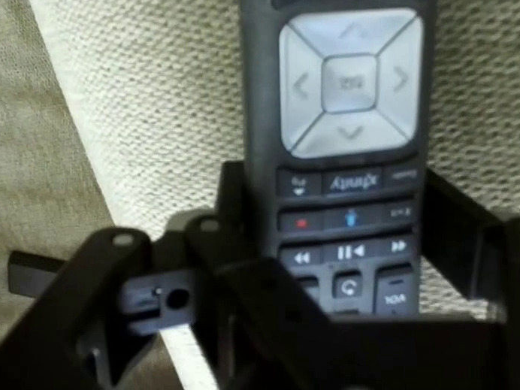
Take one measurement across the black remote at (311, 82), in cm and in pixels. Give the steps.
Physical size ~ 4.4 cm
Opposite edges: (244, 82), (430, 82)
Size in pixels = 430 - 244 = 186 px
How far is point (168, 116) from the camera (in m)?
0.189
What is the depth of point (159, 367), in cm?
58.5
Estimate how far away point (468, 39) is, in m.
0.150
